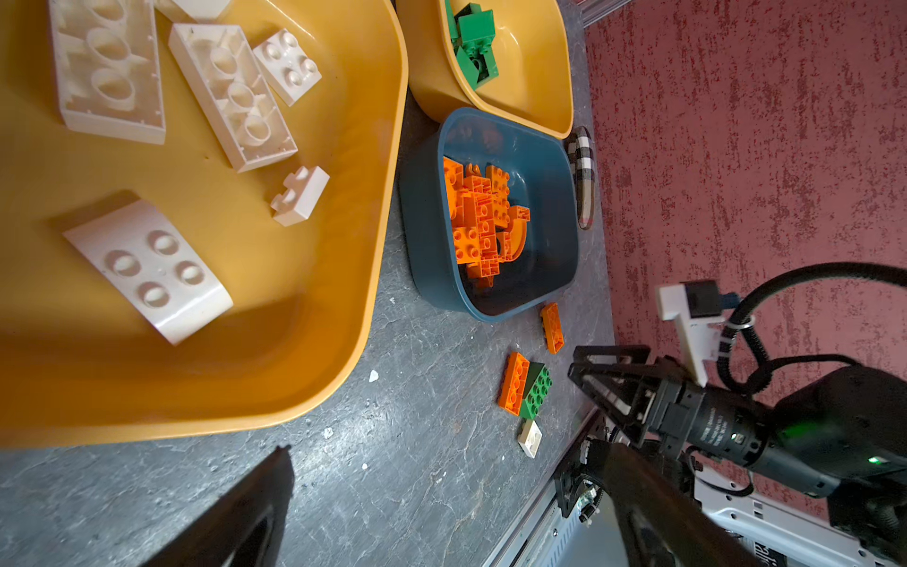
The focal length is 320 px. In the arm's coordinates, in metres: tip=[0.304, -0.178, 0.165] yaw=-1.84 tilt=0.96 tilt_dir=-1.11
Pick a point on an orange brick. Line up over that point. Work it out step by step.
Orange brick: pixel (517, 365)
Spot straight below the gripper: (318, 405)
Offset right in the image ≈ 0.272 m
Offset up in the image ≈ -0.014 m, ignoring height (the point only appears above the landing spot because of the viewpoint)
Image right, in the arm's axes = (cos(yaw), sin(yaw)) = (cos(-1.84), sin(-1.84)) = (-0.266, -0.964)
Image up, in the arm's axes = (-sin(yaw), cos(yaw)) = (0.964, -0.266)
Move = offset right · image right + offset up · image up = 0.272 · (-0.266, -0.964) + (-0.014) · (0.964, -0.266) = (-0.086, -0.258) m
Target = tip + move = (0.304, -0.178) + (-0.086, -0.258) = (0.218, -0.436) m
Length of the move = √((-0.086)² + (-0.258)²) = 0.272 m
Lined up to begin with (within 0.02 m)? 0.272 ≥ 0.02, so no
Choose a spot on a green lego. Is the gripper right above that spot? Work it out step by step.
Green lego: pixel (536, 386)
Spot straight below the gripper: (318, 405)
Offset right in the image ≈ 0.307 m
Offset up in the image ≈ -0.043 m, ignoring height (the point only appears above the landing spot because of the viewpoint)
Image right, in the arm's axes = (cos(yaw), sin(yaw)) = (cos(-1.84), sin(-1.84)) = (-0.266, -0.964)
Image up, in the arm's axes = (-sin(yaw), cos(yaw)) = (0.964, -0.266)
Move = offset right · image right + offset up · image up = 0.307 · (-0.266, -0.964) + (-0.043) · (0.964, -0.266) = (-0.123, -0.285) m
Target = tip + move = (0.304, -0.178) + (-0.123, -0.285) = (0.181, -0.463) m
Length of the move = √((-0.123)² + (-0.285)²) = 0.310 m
Lined up (within 0.02 m)? 0.310 ≥ 0.02, so no
